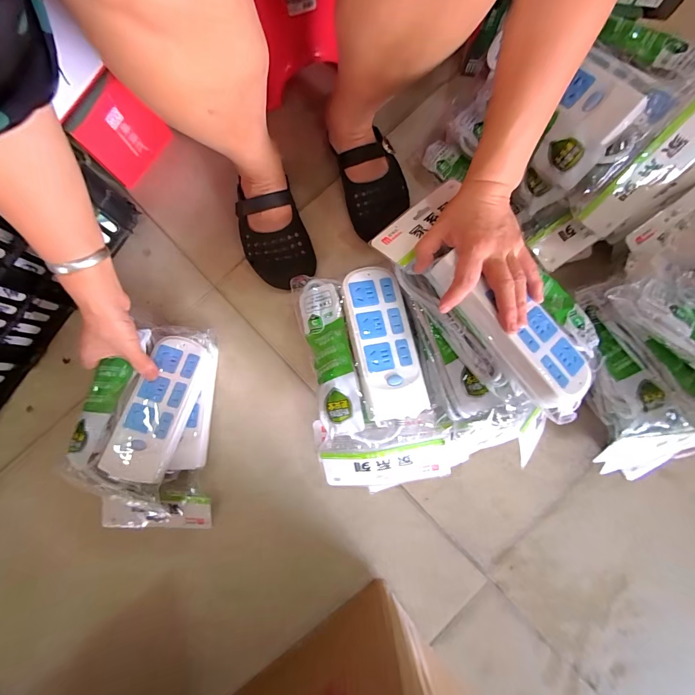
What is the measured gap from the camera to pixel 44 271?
46.2 centimetres

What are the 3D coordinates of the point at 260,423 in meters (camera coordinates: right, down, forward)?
(-0.132, 0.115, 0.512)

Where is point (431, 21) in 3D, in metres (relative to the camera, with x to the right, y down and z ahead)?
(0.067, -0.260, 0.270)

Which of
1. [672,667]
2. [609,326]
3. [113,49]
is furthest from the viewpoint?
[672,667]

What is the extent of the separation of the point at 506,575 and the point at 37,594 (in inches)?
25.56

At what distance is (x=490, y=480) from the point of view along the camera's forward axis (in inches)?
19.47

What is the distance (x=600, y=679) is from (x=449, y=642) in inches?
7.82

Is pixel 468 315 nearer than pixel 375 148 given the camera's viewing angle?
Yes

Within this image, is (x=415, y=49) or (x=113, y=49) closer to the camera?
(x=113, y=49)

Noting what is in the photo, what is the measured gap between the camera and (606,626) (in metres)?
0.46

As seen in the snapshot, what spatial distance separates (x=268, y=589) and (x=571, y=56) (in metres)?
0.65

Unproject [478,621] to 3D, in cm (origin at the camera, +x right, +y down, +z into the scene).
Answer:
(17.9, 37.3, 46.1)

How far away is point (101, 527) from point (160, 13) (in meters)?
0.59

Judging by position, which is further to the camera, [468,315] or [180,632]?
[180,632]

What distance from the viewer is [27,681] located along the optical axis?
0.45 meters

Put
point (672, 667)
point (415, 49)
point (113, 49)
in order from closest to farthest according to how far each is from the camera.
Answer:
point (113, 49)
point (415, 49)
point (672, 667)

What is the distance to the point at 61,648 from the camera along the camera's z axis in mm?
462

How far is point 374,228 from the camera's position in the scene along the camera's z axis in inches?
20.85

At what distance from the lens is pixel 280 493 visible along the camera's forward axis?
483 mm

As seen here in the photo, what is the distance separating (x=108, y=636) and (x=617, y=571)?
0.71m

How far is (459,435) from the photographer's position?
1.381ft

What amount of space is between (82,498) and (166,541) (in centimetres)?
14.1

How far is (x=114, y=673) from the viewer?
1.489ft
